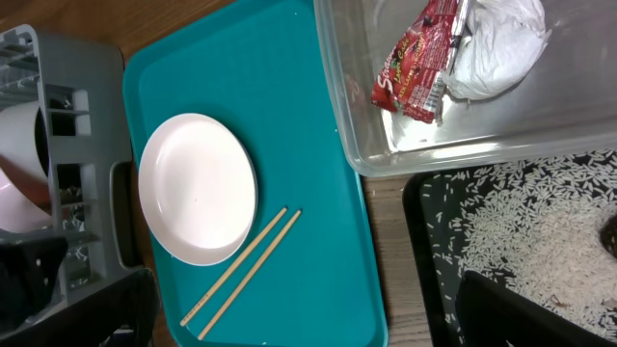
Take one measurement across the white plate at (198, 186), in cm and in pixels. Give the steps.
True span: about 19.0 cm
Edge pixels: (197, 114), (197, 264)
Apparent span = 264 - 114 = 150 px
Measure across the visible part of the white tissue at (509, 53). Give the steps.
True span: about 4.7 cm
Edge pixels: (470, 38), (533, 63)
Apparent span = sqrt((533 - 470)^2 + (63 - 38)^2) = 68 px
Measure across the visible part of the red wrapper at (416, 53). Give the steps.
True span: about 4.5 cm
Edge pixels: (395, 46), (446, 63)
Apparent span = sqrt((446 - 395)^2 + (63 - 46)^2) = 54 px
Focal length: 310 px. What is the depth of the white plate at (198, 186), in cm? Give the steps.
Distance from the camera = focal length * true span / apparent span = 310 * 19.0 / 150 = 39.3 cm
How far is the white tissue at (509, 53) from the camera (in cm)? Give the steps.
Distance from the camera = focal length * true span / apparent span = 310 * 4.7 / 68 = 21.4 cm
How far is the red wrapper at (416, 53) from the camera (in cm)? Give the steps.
Distance from the camera = focal length * true span / apparent span = 310 * 4.5 / 54 = 25.8 cm
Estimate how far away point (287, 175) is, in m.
0.352
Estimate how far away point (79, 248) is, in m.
0.392
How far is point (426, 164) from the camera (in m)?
0.238
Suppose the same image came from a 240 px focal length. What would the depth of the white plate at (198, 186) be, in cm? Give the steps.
Distance from the camera = focal length * true span / apparent span = 240 * 19.0 / 150 = 30.4 cm
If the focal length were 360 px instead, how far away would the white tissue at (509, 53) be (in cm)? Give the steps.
Distance from the camera = focal length * true span / apparent span = 360 * 4.7 / 68 = 24.9 cm
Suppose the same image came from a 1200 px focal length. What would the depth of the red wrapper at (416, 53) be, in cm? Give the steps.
Distance from the camera = focal length * true span / apparent span = 1200 * 4.5 / 54 = 100.0 cm
